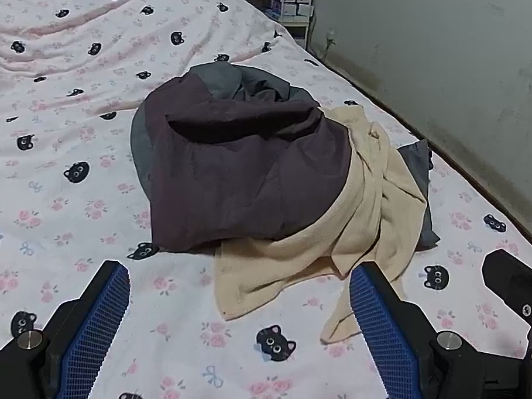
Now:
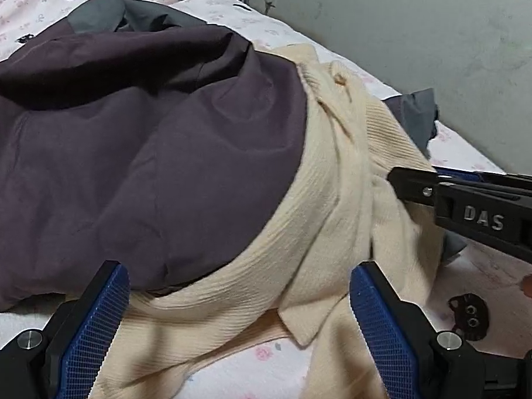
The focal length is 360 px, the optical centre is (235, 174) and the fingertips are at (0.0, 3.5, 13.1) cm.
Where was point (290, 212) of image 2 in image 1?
[338, 205]
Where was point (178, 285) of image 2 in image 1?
[286, 235]
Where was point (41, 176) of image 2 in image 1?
[215, 179]
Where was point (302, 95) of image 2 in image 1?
[349, 147]
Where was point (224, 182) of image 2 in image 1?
[310, 188]
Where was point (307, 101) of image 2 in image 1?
[351, 151]
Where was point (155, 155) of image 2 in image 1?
[278, 173]
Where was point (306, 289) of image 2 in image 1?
[344, 244]
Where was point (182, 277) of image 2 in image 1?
[289, 231]
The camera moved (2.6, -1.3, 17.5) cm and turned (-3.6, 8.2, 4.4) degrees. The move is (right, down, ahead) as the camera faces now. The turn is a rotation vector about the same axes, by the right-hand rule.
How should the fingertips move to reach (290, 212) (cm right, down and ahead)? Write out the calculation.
Match in image 1: (338, 205)
Lens distortion: small
Corrected for the turn = (338, 205) rotated by (3.6, -8.2, -4.4) degrees = (285, 176)
Shift in y = 176 - 212 = -36 px
Pixels from centre = 176 - 174 = 2 px
Depth = (focal length · move down - pixels from centre · move ahead) / shift = (360 · (-1.3) - 2 · 17.5) / (-36) = (-468 - 35) / (-36) = -503 / (-36) = 14.0 cm
Right of the camera = (x - centre x) · depth / focal length = (290 - 235) · 14.0 / 360 = 2.1 cm
Down from the camera = (y - centre y) · depth / focal length = (212 - 174) · 14.0 / 360 = 1.5 cm
From the fingertips = (right, down, depth) - fingertips = (2.1, 1.5, 14.0) - (0.0, 3.5, 13.1) = (2.1, -2.0, 0.9) cm
Between the fingers? maybe
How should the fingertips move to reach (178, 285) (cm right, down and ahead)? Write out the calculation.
Match in image 1: (286, 235)
Lens distortion: small
Corrected for the turn = (286, 235) rotated by (3.6, -8.2, -4.4) degrees = (238, 209)
Shift in y = 209 - 285 = -76 px
Pixels from centre = 209 - 174 = 35 px
Depth = (focal length · move down - pixels from centre · move ahead) / shift = (360 · (-1.3) - 35 · 17.5) / (-76) = (-468 - 612.5) / (-76) = -1080.5 / (-76) = 14.2 cm
Right of the camera ≈ -2.3 cm
Down from the camera ≈ 4.6 cm
From the fingertips = (right, down, depth) - fingertips = (-2.3, 4.6, 14.2) - (0.0, 3.5, 13.1) = (-2.3, 1.1, 1.1) cm
Between the fingers? maybe
